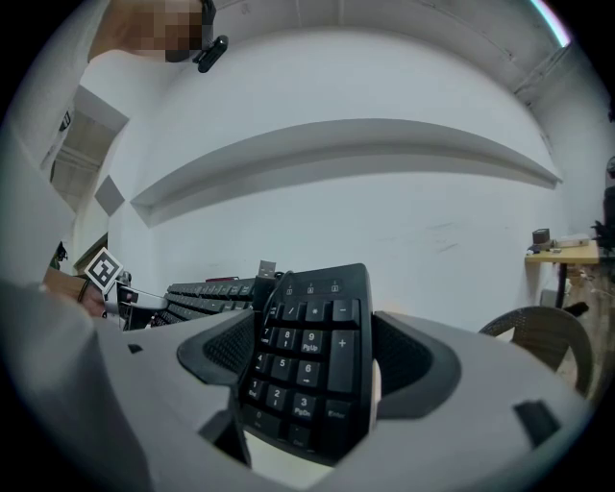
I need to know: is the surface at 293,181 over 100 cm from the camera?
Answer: Nope
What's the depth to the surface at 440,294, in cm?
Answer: I'd say 48 cm.
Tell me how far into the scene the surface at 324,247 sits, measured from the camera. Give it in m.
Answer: Looks like 0.55 m.
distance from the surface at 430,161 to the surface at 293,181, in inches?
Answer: About 25 in apart.
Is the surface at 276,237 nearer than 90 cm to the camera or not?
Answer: Yep
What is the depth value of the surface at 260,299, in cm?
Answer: Depth: 10 cm.
